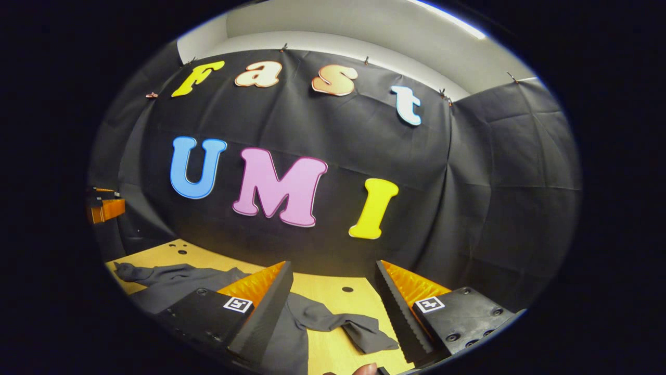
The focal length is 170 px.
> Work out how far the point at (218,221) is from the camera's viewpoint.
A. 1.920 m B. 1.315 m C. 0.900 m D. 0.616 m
D
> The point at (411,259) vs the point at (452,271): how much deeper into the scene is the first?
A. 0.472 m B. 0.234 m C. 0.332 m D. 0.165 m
B
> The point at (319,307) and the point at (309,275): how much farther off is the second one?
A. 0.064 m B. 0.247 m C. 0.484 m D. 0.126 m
B
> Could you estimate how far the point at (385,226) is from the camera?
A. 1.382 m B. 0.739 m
B
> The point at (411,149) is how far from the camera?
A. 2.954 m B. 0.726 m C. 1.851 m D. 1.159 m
B
